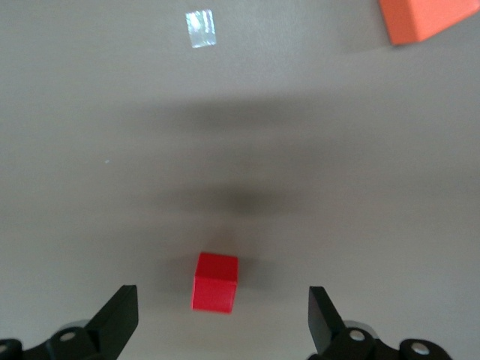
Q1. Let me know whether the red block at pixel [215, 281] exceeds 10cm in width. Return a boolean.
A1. False

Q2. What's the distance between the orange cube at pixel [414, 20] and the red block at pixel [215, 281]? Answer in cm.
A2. 30.8

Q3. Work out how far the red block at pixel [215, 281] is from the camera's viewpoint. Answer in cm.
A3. 32.5

